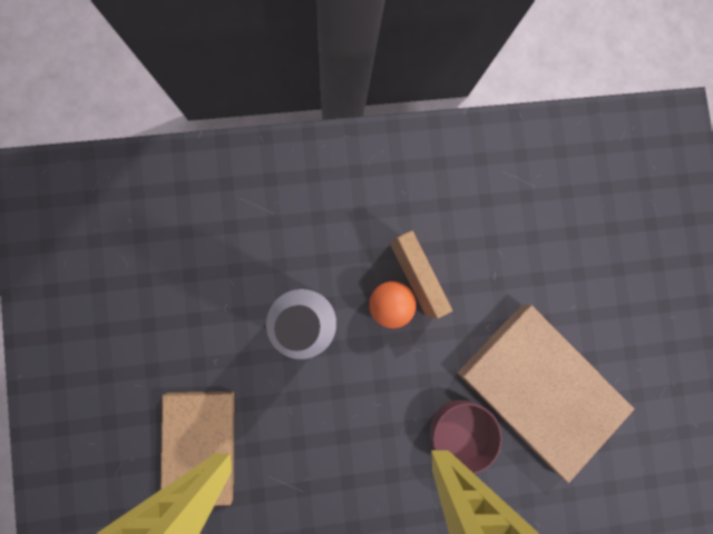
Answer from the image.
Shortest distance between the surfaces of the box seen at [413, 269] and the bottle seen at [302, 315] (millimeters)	78
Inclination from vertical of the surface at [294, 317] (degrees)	90
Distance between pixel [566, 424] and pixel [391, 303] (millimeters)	204
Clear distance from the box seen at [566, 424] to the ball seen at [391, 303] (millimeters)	73
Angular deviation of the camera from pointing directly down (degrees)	5
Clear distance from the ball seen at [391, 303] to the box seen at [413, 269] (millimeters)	6
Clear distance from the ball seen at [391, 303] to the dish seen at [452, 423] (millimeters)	87
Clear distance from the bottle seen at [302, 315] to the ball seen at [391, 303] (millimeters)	33
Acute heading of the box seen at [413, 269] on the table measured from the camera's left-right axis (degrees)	64
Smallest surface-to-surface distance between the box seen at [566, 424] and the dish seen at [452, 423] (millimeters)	6
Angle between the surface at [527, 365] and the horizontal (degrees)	0
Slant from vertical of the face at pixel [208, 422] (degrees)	90
